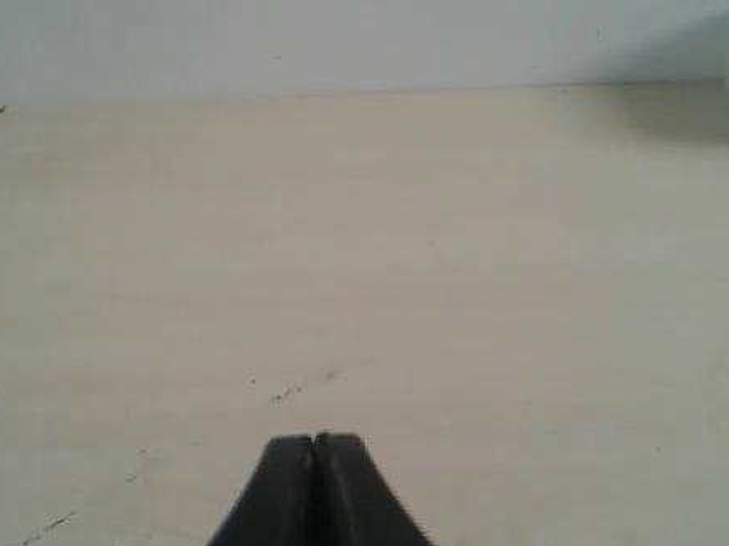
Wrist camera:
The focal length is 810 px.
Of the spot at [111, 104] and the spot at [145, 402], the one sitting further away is the spot at [111, 104].
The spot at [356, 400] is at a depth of 15.2 inches.
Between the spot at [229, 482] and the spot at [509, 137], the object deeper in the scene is the spot at [509, 137].
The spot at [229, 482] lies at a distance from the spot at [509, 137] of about 14.8 inches.
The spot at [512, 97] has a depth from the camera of 26.8 inches.
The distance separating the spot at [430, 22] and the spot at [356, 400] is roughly 14.7 inches.
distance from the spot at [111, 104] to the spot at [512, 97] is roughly 13.3 inches
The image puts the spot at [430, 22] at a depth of 25.6 inches.
